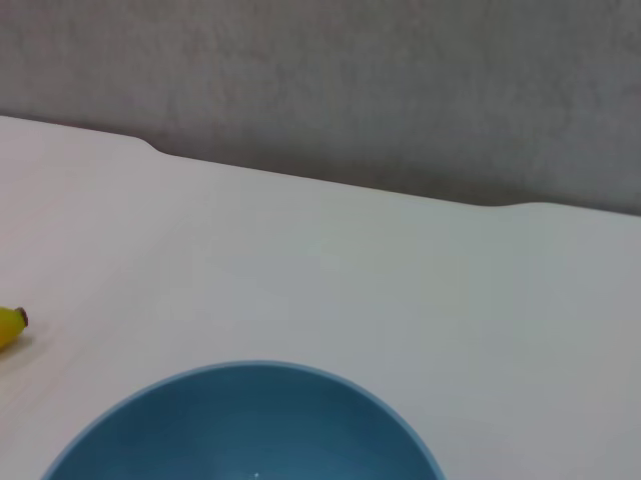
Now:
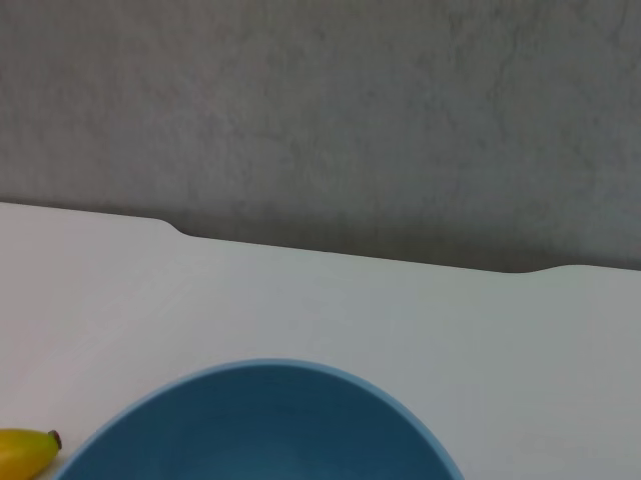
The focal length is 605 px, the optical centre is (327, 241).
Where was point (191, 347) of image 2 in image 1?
[164, 251]
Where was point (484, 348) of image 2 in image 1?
[451, 267]
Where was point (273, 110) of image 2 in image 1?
[261, 27]
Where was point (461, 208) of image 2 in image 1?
[439, 141]
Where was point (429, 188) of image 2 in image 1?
[410, 118]
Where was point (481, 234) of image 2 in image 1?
[457, 168]
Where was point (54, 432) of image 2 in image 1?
[21, 309]
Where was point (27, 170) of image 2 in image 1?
[4, 80]
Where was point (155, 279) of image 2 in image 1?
[131, 190]
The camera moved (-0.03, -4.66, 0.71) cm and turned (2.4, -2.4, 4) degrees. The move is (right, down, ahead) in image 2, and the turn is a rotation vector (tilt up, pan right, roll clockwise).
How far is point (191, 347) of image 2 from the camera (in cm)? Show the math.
Same point in image 1: (164, 251)
Lens distortion: small
Corrected for the turn = (164, 251) rotated by (-2.4, 2.4, -4) degrees = (193, 287)
Parallax in y = 287 - 347 = -60 px
Pixels from centre = 287 - 241 = 46 px
Depth = (focal length * move down - pixels from centre * move ahead) / parallax = (605 * (-4.66) - 46 * 0.71) / (-60) = (-2819.3 - 32.66) / (-60) = -2851.96 / (-60) = 47.5 cm
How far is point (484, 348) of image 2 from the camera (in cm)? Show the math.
Same point in image 1: (451, 267)
Lens distortion: small
Corrected for the turn = (451, 267) rotated by (-2.4, 2.4, -4) degrees = (480, 283)
Parallax in y = 283 - 348 = -65 px
Pixels from centre = 283 - 241 = 42 px
Depth = (focal length * move down - pixels from centre * move ahead) / parallax = (605 * (-4.66) - 42 * 0.71) / (-65) = (-2819.3 - 29.82) / (-65) = -2849.12 / (-65) = 43.8 cm
